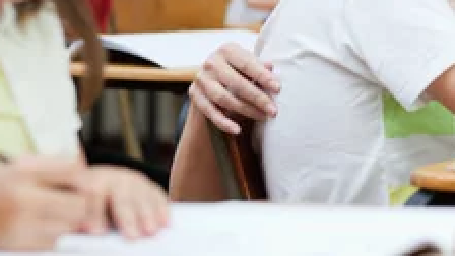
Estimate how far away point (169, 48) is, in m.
2.918
